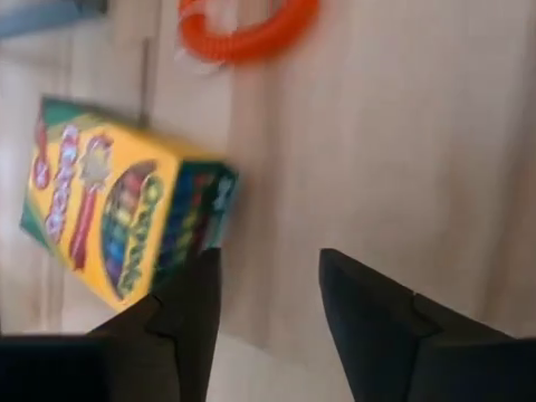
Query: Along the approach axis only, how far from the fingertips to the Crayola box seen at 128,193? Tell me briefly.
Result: The Crayola box seen at 128,193: 3.6 centimeters.
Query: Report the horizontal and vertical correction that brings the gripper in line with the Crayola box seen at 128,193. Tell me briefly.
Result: Slide 5.3 centimeters left and 1.1 centimeters up.
